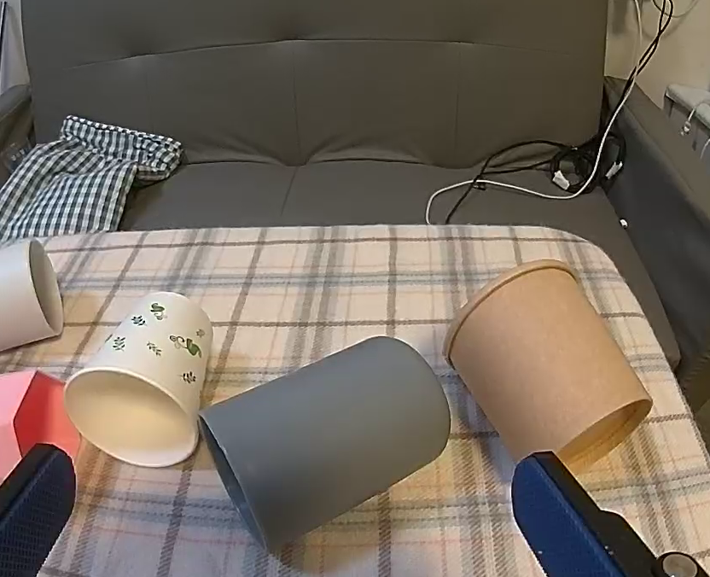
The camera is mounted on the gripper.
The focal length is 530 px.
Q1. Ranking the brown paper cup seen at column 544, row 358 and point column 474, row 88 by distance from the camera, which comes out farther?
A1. point column 474, row 88

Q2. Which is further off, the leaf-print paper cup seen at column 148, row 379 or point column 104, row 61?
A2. point column 104, row 61

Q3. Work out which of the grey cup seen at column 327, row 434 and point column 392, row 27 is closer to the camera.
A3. grey cup seen at column 327, row 434

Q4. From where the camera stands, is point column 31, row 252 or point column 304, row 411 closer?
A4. point column 304, row 411

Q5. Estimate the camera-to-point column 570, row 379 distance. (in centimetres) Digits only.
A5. 22.0

